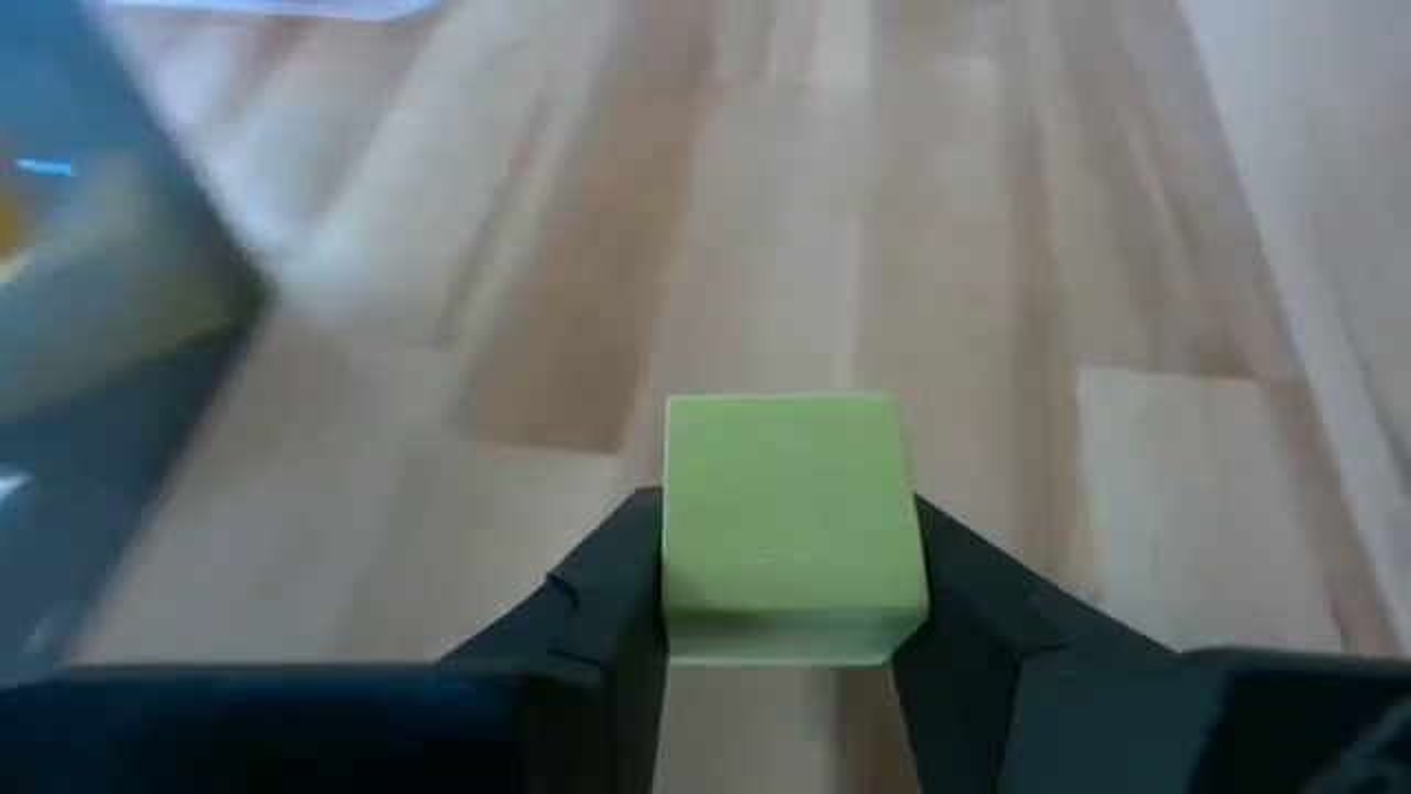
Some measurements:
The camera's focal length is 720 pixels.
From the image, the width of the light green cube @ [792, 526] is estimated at 3.1 cm.
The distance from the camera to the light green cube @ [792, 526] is 8.4 cm.
